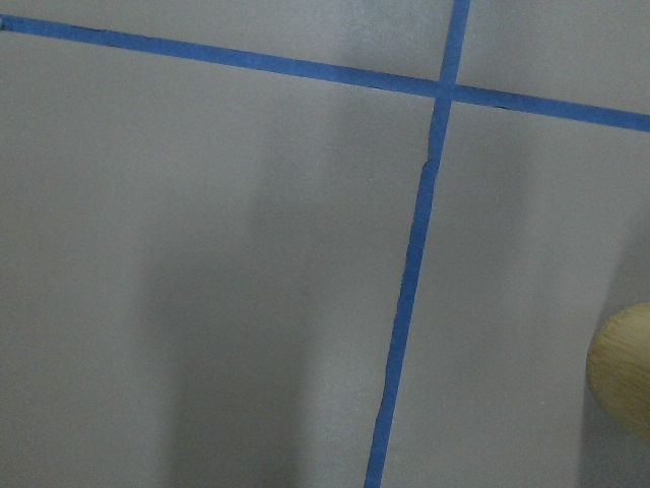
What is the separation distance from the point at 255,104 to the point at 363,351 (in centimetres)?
17.1

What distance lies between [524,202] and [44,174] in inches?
12.08

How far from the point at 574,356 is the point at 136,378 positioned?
0.917ft

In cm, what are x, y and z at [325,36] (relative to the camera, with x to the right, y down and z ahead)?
(0.0, -12.9, 29.3)

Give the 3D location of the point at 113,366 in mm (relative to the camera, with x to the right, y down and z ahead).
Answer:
(-139, 81, 307)

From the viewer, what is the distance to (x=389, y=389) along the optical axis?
0.299 m

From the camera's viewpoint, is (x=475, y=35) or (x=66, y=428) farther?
(x=66, y=428)

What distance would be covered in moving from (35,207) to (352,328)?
8.70 inches

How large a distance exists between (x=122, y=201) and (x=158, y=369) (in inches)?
4.38

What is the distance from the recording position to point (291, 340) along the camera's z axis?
0.301 metres

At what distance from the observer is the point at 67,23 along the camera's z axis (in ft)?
0.987

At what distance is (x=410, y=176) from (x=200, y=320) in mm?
163

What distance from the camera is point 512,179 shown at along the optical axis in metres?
0.290

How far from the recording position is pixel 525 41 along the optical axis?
0.287 meters

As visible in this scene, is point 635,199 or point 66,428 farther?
point 66,428

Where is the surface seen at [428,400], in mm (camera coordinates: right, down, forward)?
(65, 100, 298)

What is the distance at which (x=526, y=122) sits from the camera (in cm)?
28.9

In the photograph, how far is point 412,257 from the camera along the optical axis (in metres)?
0.295

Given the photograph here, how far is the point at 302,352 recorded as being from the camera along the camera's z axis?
0.987 feet

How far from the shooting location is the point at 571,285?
29.1cm
